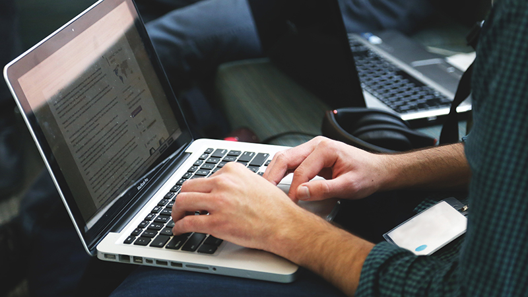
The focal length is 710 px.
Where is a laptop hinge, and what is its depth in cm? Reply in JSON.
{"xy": [144, 195], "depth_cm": 88.8}
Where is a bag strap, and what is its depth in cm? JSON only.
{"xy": [461, 93], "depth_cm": 96.0}
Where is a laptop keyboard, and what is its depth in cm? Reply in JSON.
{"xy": [162, 212], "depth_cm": 86.0}
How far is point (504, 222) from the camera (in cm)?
63.5
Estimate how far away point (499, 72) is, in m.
0.624
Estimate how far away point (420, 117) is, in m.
1.100
